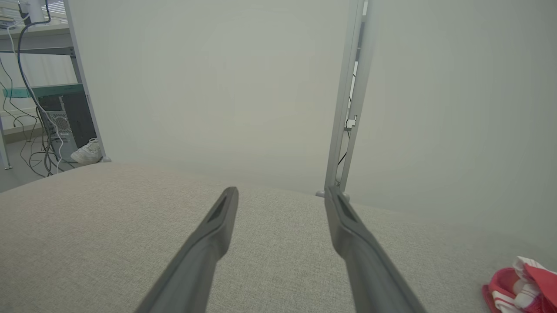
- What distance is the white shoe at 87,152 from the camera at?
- approximately 104.0 cm
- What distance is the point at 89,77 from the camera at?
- approximately 83.8 cm
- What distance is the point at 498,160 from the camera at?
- approximately 55.2 cm
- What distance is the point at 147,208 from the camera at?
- approximately 36.0 cm
